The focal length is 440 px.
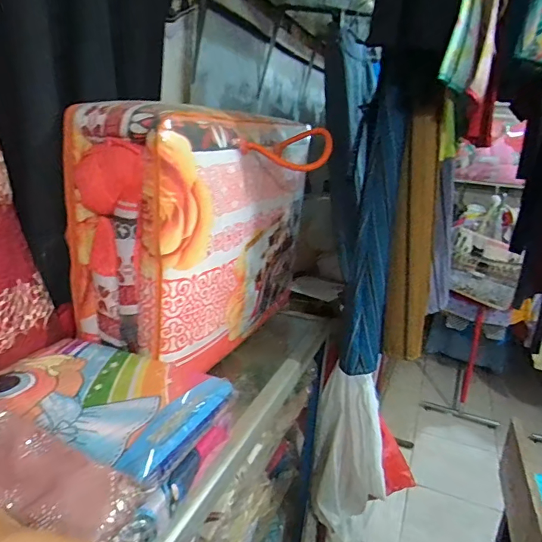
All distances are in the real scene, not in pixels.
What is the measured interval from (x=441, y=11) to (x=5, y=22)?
1.877 feet

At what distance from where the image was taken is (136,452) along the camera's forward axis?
455 mm

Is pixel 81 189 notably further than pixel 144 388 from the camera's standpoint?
Yes

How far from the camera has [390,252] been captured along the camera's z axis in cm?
77.3

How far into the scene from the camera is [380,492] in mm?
1057

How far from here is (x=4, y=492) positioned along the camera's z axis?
0.376 m

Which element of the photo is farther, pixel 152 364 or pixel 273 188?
pixel 273 188

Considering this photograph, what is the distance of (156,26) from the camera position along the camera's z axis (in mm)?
786

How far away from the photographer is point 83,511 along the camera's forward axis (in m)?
0.357

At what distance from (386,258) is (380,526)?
135.9 cm

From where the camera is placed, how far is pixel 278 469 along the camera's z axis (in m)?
1.110

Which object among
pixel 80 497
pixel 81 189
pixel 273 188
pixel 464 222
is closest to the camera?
pixel 80 497

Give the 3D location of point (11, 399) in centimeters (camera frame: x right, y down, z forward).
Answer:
(-31.2, 15.4, 52.6)

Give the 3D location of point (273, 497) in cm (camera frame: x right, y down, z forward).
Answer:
(0.7, 55.1, 106.8)

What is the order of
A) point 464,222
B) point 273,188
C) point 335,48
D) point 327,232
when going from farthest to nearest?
point 464,222
point 327,232
point 335,48
point 273,188

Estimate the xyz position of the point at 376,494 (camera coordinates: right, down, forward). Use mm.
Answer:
(254, 538, 1058)

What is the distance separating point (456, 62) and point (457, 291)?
71.07 inches

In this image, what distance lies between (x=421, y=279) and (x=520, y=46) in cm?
37.8

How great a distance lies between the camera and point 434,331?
8.706 ft

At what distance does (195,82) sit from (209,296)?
70.8 cm

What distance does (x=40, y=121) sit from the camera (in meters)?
0.601

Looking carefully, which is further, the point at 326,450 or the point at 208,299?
the point at 326,450

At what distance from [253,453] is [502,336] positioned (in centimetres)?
202.8
